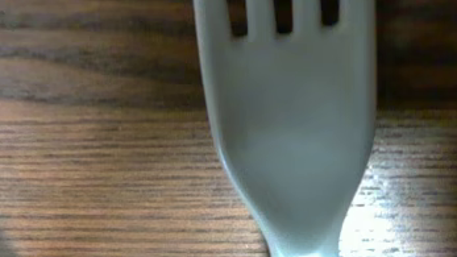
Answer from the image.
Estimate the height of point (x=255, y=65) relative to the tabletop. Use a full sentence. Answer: Point (x=255, y=65) is 0 mm above the tabletop.
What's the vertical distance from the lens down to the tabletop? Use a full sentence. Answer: The lens's height over the tabletop is 63 mm.
